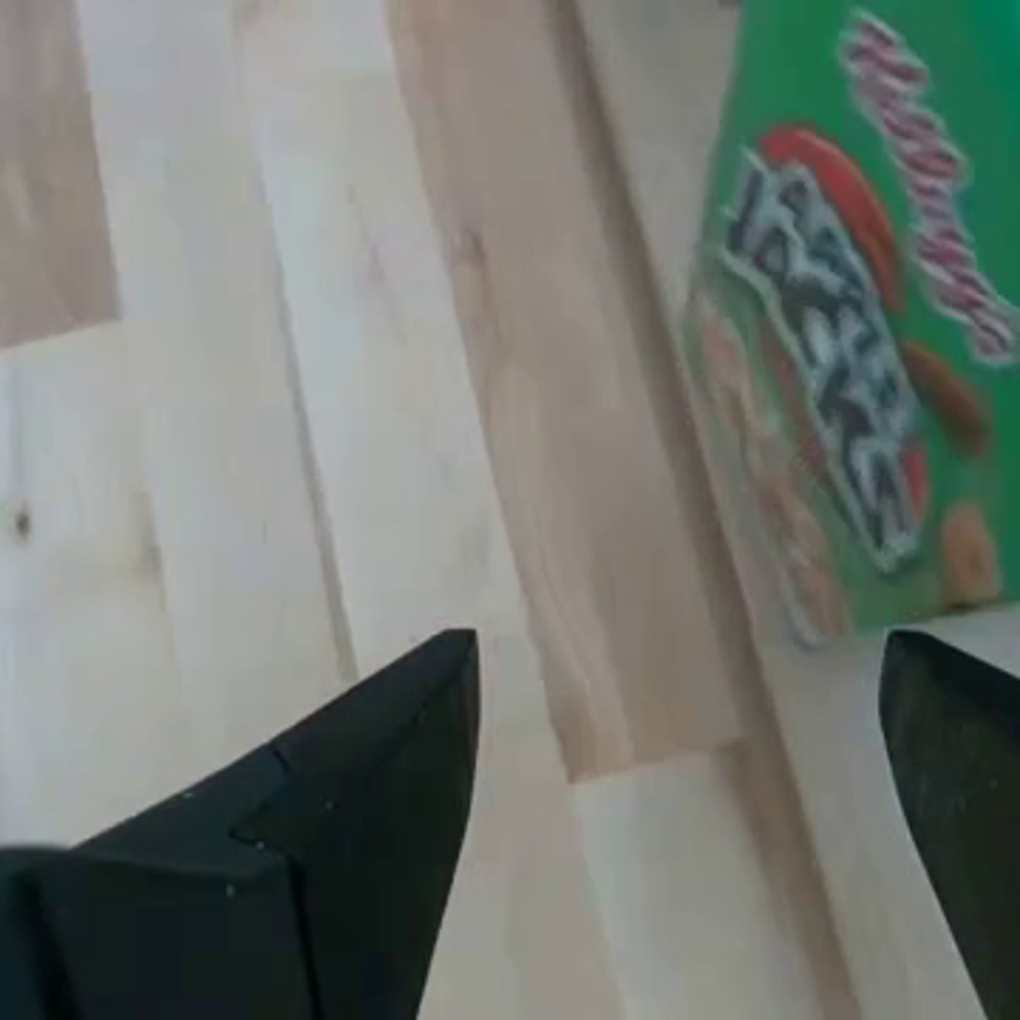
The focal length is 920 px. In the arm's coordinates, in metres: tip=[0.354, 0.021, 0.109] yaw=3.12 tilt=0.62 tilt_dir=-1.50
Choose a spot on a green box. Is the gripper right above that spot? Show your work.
Green box: at (1015, 313)
Where the gripper would land: (671, 714)
Error right in the image: about 0.026 m
Error up in the image: about 0.026 m
Image right, in the arm's axes = (cos(yaw), sin(yaw)) = (cos(3.12), sin(3.12)) = (-1.000, 0.022)
Image up, in the arm's axes = (-sin(yaw), cos(yaw)) = (-0.022, -1.000)
Move = error right * image right + error up * image up = 0.026 * (-1.000, 0.022) + 0.026 * (-0.022, -1.000) = (-0.027, -0.025) m
Target = tip + move = (0.354, 0.021) + (-0.027, -0.025) = (0.327, -0.004) m
Distance to move = sqrt((-0.027)^2 + (-0.025)^2) = 0.037 m
Lined up (within 0.02 m)? 0.037 >= 0.02, so no
